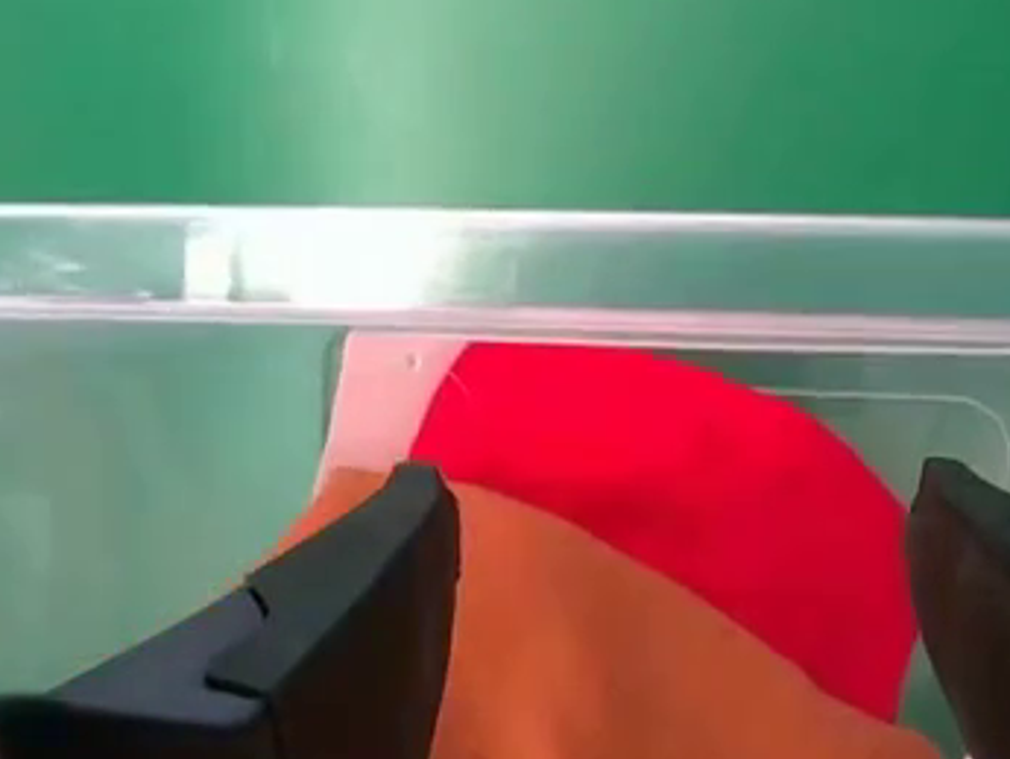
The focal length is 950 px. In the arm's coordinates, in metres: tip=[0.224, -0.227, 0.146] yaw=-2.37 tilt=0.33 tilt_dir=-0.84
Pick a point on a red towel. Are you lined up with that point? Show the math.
Red towel: pixel (668, 484)
Where the gripper would land: (632, 422)
Offset right in the picture ≈ 0.008 m
Offset up in the picture ≈ -0.015 m
Picture right, in the arm's axes = (cos(yaw), sin(yaw)) = (cos(-2.37), sin(-2.37)) = (-0.717, -0.697)
Picture up, in the arm's axes = (-sin(yaw), cos(yaw)) = (0.697, -0.717)
Move = offset right × picture right + offset up × picture up = 0.008 × (-0.717, -0.697) + (-0.015) × (0.697, -0.717) = (-0.016, 0.005) m
New position = tip + move = (0.224, -0.227) + (-0.016, 0.005) = (0.208, -0.222) m
Distance to move = √((-0.016)² + 0.005²) = 0.017 m
Lined up (within 0.02 m)? 0.017 < 0.02, so yes
